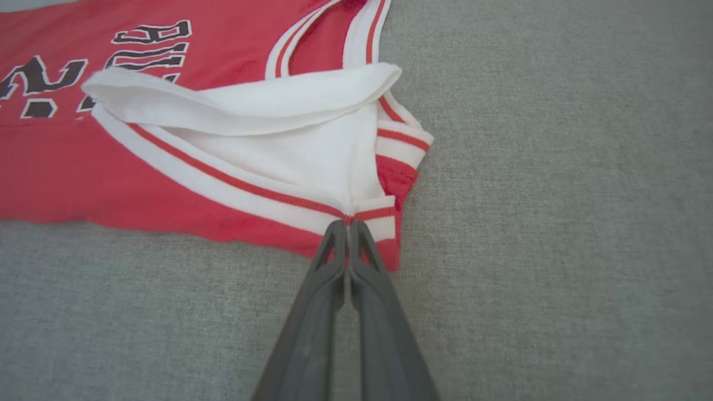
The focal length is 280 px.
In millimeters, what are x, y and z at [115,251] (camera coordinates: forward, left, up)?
(117, 104, -22)

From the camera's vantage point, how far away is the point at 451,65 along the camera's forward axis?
0.154 m

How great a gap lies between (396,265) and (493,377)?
0.161ft

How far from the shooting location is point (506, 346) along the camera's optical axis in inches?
3.79

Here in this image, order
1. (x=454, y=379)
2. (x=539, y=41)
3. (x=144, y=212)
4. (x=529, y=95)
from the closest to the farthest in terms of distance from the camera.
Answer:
(x=454, y=379)
(x=144, y=212)
(x=529, y=95)
(x=539, y=41)

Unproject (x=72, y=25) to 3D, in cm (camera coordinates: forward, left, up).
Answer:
(20.7, 22.8, 14.1)

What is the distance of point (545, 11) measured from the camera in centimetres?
18.0

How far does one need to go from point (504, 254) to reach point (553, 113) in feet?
0.266

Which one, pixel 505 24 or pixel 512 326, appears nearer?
pixel 512 326

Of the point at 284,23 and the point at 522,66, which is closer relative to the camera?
the point at 522,66

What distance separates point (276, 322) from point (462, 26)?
194mm

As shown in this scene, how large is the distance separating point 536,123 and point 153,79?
17.7 cm

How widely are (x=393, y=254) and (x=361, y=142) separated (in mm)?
49

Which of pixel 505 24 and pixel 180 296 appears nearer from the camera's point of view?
pixel 180 296

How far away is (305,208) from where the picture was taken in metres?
0.112

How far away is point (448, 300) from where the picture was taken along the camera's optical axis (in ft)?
0.337

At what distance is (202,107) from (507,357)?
15.6 cm

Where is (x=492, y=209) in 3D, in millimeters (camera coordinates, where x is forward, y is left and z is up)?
(116, -56, -4)

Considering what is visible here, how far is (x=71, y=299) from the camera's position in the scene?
4.37 inches

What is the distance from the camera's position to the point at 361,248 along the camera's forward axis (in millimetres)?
88

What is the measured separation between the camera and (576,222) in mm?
112

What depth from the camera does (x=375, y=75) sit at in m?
0.125

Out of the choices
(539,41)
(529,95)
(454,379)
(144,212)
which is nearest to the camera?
(454,379)
